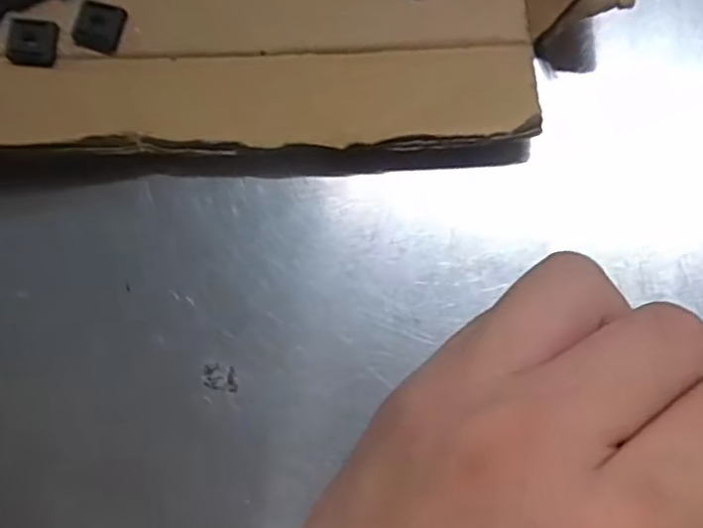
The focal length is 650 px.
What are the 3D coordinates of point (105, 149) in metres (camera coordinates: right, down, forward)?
(-0.070, -0.033, 0.193)

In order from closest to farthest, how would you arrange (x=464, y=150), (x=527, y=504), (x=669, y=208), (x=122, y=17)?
(x=527, y=504) < (x=464, y=150) < (x=122, y=17) < (x=669, y=208)

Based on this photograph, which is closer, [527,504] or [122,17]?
[527,504]

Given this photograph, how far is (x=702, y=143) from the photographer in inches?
14.94

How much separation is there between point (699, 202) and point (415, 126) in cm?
28.6

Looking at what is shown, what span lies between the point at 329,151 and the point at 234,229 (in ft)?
0.78

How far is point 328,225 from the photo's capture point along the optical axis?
0.45m

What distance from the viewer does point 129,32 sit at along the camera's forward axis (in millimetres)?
208

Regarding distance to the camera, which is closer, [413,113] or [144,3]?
[413,113]

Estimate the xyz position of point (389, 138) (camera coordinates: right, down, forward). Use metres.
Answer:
(0.011, -0.036, 0.186)

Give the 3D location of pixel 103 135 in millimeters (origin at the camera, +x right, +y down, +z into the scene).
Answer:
(-70, -37, 191)

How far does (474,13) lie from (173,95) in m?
0.10

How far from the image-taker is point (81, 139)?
191mm

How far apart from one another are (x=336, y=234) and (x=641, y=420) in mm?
338

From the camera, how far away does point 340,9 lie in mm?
205

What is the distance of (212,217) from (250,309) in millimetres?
63

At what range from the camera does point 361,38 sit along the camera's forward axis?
20.2cm

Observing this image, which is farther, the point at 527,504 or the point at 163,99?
the point at 163,99

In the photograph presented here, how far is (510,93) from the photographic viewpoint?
188 mm

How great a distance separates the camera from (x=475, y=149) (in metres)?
0.19

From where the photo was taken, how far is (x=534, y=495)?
112 mm

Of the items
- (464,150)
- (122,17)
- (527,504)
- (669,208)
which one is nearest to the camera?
(527,504)
